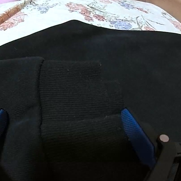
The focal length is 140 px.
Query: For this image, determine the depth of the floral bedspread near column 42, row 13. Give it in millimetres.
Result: Approximately 278 mm.
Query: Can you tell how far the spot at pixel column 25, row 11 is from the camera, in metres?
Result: Approximately 0.28 m.
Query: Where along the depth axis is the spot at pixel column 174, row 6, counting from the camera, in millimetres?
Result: Approximately 426 mm.
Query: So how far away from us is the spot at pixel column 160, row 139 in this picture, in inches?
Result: Approximately 3 in.
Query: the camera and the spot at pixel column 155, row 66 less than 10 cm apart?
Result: No.
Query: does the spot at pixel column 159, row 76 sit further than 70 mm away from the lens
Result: Yes.
